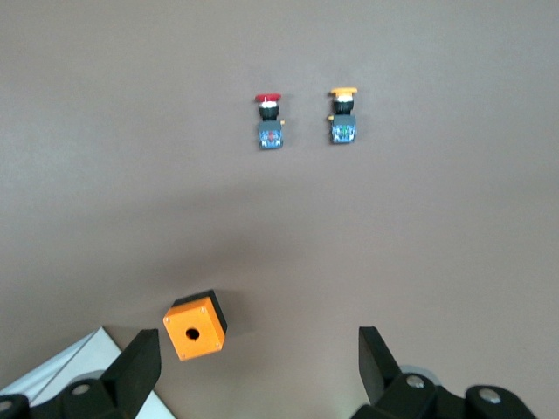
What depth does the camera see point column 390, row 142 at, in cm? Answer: Close to 52.1cm.
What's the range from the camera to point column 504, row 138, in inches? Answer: About 20.4in from the camera.
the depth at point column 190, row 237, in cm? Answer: I'd say 55.8cm.
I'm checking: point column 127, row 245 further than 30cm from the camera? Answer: yep
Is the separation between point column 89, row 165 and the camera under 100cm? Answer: yep
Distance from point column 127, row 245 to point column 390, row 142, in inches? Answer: About 18.0in apart.
